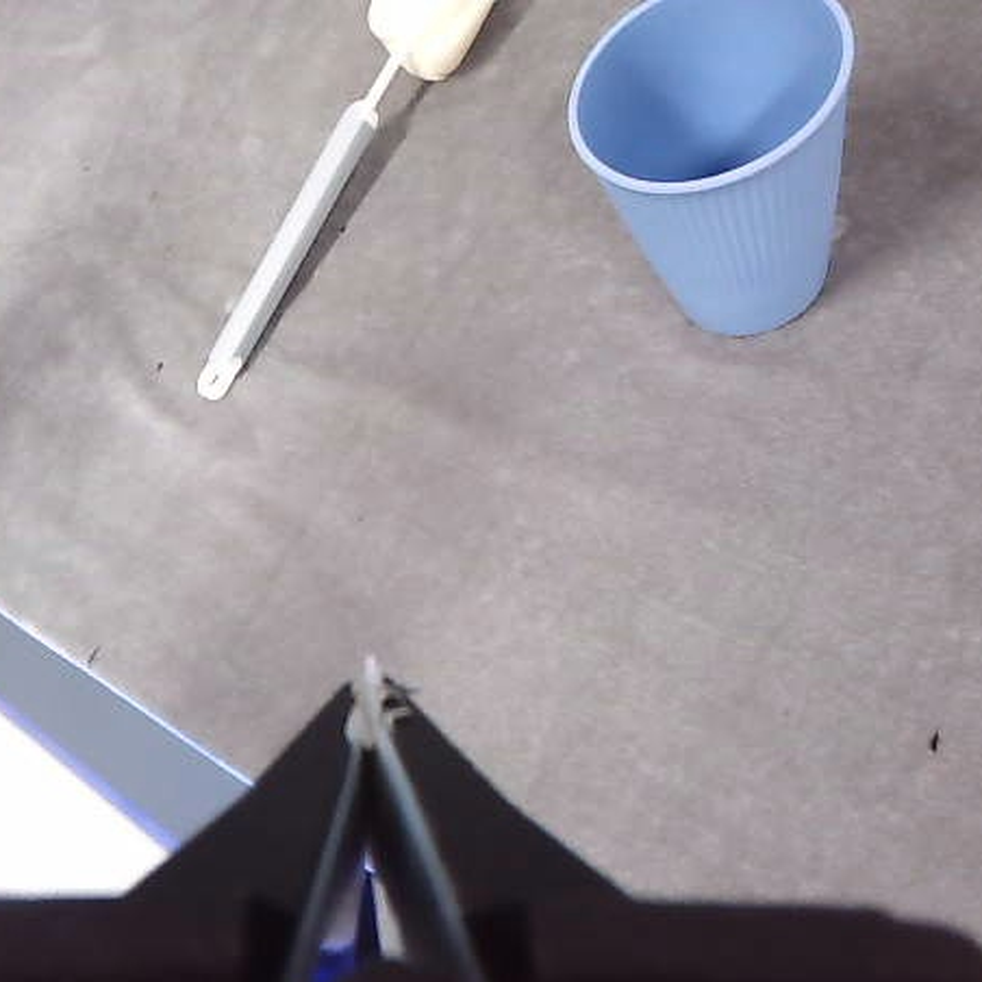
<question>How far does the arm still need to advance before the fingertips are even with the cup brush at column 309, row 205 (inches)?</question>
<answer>Around 16.1 inches</answer>
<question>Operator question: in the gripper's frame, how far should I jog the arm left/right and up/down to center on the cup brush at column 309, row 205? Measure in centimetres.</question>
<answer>Left 3.1 centimetres; up 4.1 centimetres</answer>
